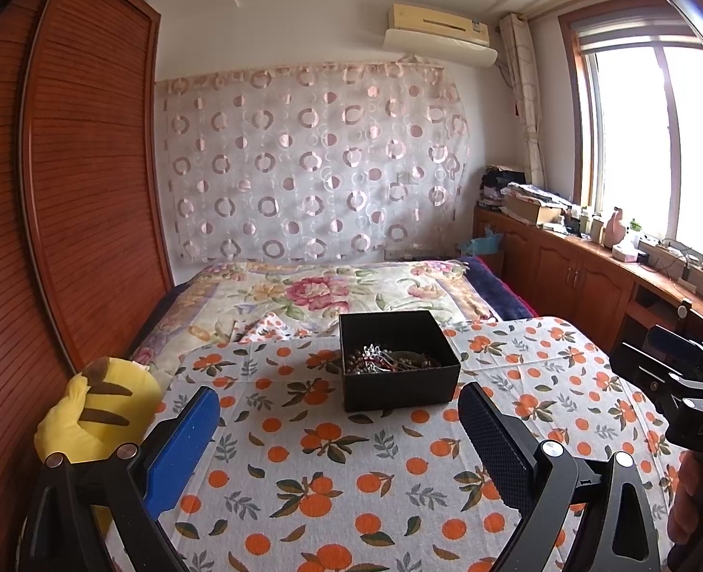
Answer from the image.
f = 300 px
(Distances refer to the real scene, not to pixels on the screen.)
Query: How far would I have to move to get from pixel x=158, y=151 to pixel x=490, y=190 in a straight line?
Result: 2.56 metres
Query: How far would I have to move to get from pixel x=191, y=249 to pixel x=289, y=343 in a straight line?
Result: 2.02 metres
Query: How far would I have to move to get from pixel x=141, y=217 to pixel x=516, y=176 in a straight line?
Result: 2.37 metres
Query: What's the depth to pixel x=490, y=190?
Result: 2.08 metres
Query: Compare the depth of pixel x=289, y=343 and pixel x=516, y=176; which is closer to the camera?
Result: pixel x=289, y=343
